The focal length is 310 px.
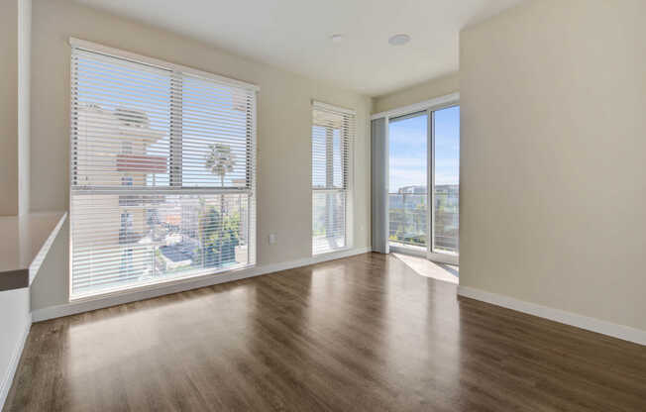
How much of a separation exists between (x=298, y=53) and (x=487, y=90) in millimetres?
2104

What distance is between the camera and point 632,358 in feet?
6.58

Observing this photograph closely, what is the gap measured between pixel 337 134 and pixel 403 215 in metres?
1.75

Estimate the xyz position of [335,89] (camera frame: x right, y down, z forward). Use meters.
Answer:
(0.19, -1.79, 4.84)

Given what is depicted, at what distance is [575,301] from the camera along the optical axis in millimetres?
2490

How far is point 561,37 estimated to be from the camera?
253 cm

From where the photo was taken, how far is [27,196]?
2.40 metres

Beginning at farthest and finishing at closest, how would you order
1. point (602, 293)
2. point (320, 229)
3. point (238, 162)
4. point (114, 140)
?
point (320, 229), point (238, 162), point (114, 140), point (602, 293)

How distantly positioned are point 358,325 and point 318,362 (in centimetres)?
62

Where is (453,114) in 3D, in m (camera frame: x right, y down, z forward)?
(1.87, -1.31, 4.50)

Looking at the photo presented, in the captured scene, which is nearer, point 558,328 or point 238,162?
point 558,328

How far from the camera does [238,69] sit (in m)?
3.75

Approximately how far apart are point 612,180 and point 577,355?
1.28 metres

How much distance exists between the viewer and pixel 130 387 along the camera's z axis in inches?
66.7

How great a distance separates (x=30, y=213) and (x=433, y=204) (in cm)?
460

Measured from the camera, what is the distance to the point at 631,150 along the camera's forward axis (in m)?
2.23

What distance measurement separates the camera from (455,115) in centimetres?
448

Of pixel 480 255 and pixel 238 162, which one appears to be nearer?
pixel 480 255

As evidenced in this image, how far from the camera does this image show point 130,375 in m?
1.80

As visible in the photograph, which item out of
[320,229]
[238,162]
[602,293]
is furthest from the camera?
[320,229]

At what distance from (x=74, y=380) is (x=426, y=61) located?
14.5ft

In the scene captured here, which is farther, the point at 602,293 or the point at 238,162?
the point at 238,162

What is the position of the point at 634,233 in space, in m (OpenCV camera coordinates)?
(2.21, 0.19, 2.23)
